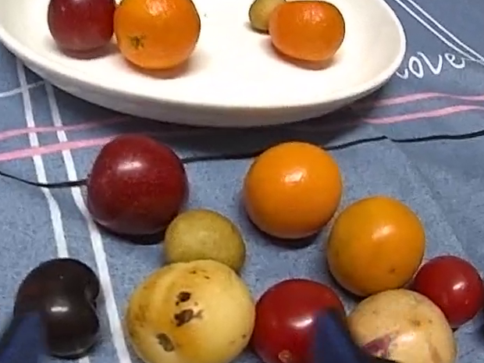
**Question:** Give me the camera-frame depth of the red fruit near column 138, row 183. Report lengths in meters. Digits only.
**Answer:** 0.165

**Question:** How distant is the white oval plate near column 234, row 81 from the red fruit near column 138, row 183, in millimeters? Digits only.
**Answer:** 112

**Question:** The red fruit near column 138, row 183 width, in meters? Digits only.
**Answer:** 0.034

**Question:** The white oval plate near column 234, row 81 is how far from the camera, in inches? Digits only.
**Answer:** 9.9

